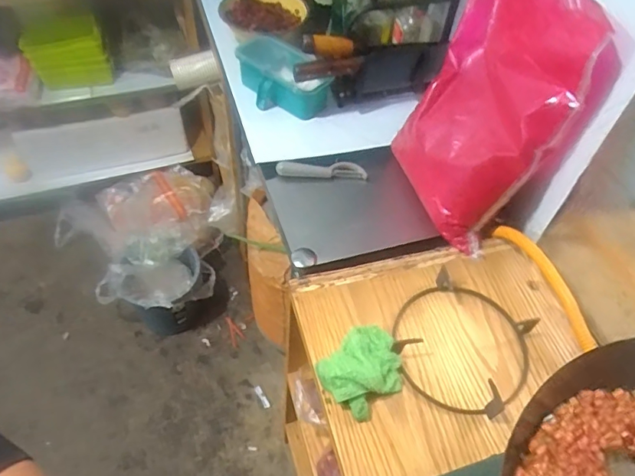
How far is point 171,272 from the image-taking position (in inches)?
53.67

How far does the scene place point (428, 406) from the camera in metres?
0.637

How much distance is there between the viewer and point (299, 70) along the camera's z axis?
2.738 feet

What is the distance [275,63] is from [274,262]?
0.417m

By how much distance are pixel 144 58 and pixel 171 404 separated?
3.317 ft

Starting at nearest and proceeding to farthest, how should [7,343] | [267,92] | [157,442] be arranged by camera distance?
[267,92] < [157,442] < [7,343]

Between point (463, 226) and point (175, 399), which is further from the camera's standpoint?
point (175, 399)

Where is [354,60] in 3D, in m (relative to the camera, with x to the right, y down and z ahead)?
(0.064, -0.309, 0.861)

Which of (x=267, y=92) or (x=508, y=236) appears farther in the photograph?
(x=267, y=92)

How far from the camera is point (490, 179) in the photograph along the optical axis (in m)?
0.712

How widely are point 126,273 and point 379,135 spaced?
28.70 inches

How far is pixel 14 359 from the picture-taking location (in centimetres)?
147.9

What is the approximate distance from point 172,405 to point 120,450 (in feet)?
0.560

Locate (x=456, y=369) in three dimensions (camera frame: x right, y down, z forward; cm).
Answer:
(18.7, 17.7, 66.4)

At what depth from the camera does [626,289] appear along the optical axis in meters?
0.632

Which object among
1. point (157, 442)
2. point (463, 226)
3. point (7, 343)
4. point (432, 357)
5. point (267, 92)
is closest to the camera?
point (432, 357)

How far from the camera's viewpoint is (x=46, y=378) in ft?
4.754

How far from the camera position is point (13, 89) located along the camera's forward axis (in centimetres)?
142.5

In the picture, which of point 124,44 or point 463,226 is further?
point 124,44

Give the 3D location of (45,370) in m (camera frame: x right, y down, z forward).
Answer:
(-0.798, 0.390, 1.464)

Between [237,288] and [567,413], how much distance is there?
1331 mm

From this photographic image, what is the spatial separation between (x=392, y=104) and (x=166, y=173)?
93.7 centimetres

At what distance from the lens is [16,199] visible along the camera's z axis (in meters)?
1.702
